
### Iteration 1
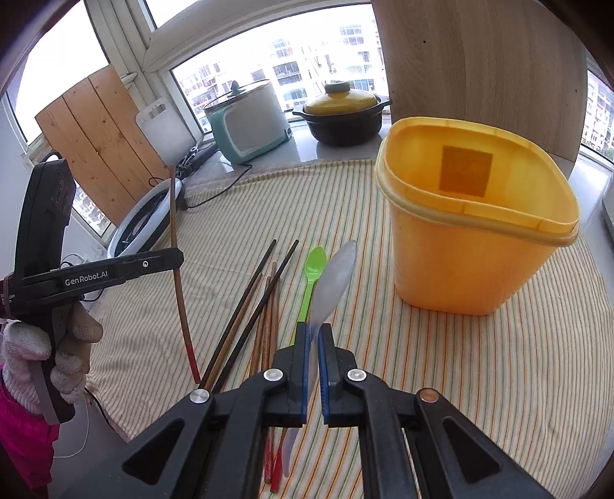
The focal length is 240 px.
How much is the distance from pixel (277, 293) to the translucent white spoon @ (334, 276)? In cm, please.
around 13.0 cm

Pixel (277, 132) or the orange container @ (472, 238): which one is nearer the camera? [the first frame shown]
the orange container @ (472, 238)

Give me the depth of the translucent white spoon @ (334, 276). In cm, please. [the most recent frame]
around 12.9 cm


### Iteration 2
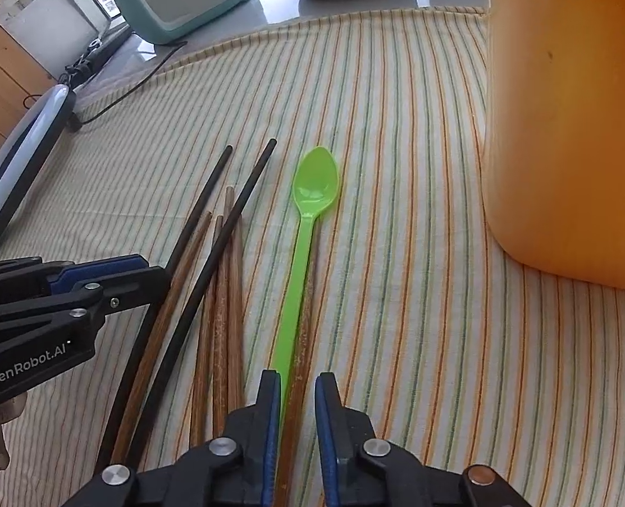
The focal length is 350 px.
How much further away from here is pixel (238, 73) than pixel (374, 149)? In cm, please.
around 7.2 cm


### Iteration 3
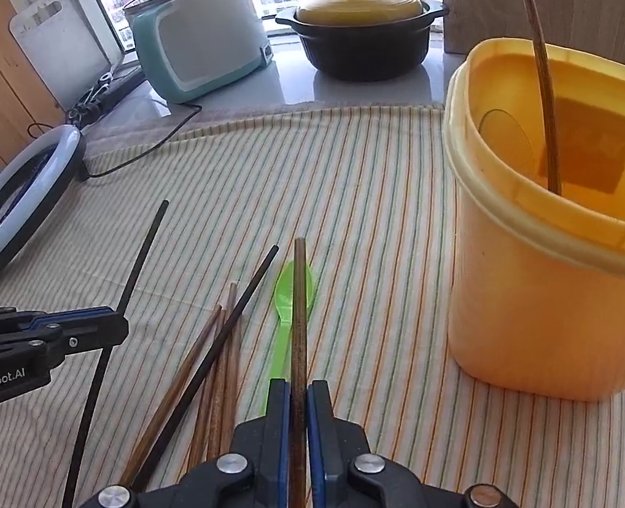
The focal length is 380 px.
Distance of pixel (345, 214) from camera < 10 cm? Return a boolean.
false

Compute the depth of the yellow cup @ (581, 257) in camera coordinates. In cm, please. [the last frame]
around 6.9 cm

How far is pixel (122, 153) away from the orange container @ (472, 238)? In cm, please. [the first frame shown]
around 69.5 cm

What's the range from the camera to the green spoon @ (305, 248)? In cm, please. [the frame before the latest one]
around 16.2 cm

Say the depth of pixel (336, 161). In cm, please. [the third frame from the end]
around 37.4 cm

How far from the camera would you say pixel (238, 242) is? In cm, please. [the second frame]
around 17.4 cm

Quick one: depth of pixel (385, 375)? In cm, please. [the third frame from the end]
around 17.7 cm

